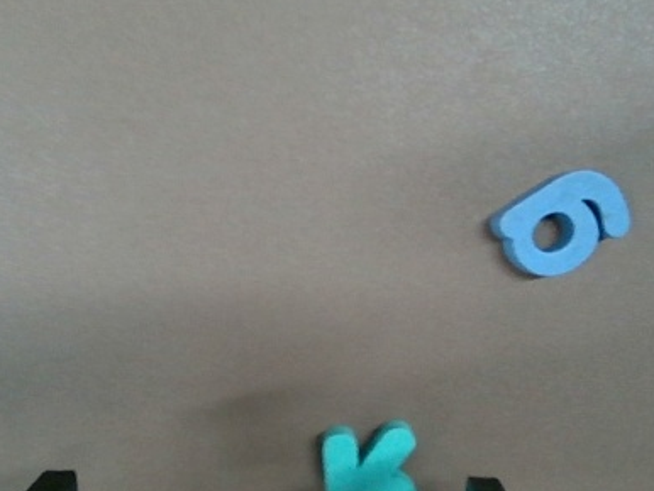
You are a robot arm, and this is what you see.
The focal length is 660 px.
[request] For this image, determine the depth of the teal letter at [370, 485].
A. 18 cm B. 10 cm
[reply] A
[request] Depth estimate for pixel [648, 126], please.
A. 35 cm B. 5 cm C. 18 cm D. 9 cm
[reply] C
[request] How distant is pixel [192, 483] from the teal letter at [370, 485]?
A. 5 cm B. 3 cm
[reply] A
[request] I need to know: is pixel [466, 222] over 24 cm from the camera?
A. No B. Yes
[reply] A
[request] Measure the straight-line distance from pixel [648, 193] to pixel [648, 126]. A rough figure will do.
[reply] 2 cm
